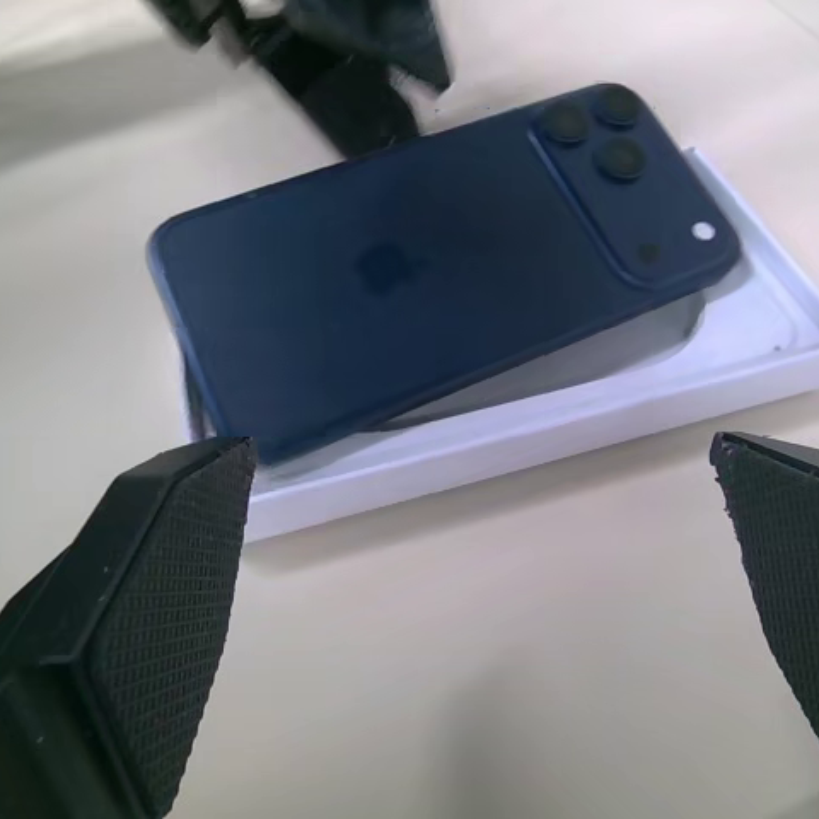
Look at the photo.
**Question:** Would it be wrong to say the white box at 751,342 is in the left half of the picture? Answer in JSON.
**Answer:** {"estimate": "yes"}

**Question:** To slide the white box at 751,342 away from the centre of the photo, which side of it should you push on, right or left? Answer in JSON.
**Answer:** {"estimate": "left"}

